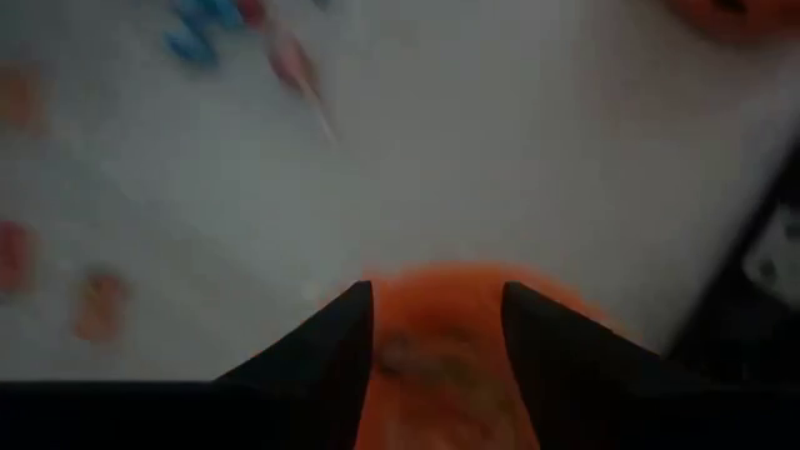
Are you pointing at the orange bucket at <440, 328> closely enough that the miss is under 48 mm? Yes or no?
No
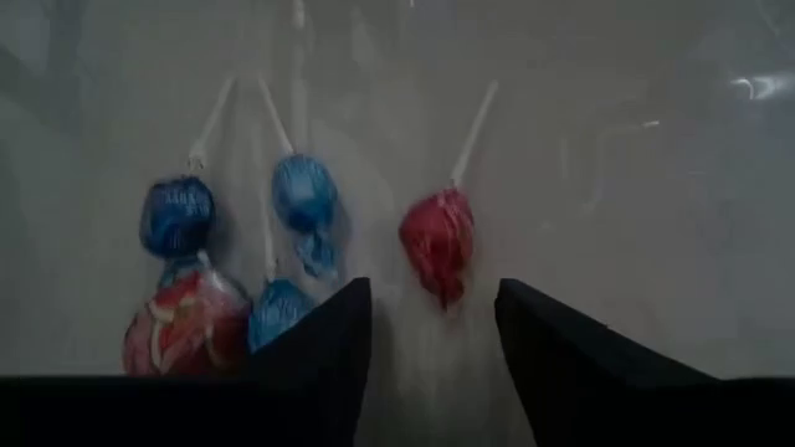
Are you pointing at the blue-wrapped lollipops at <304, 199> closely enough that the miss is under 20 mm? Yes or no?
No
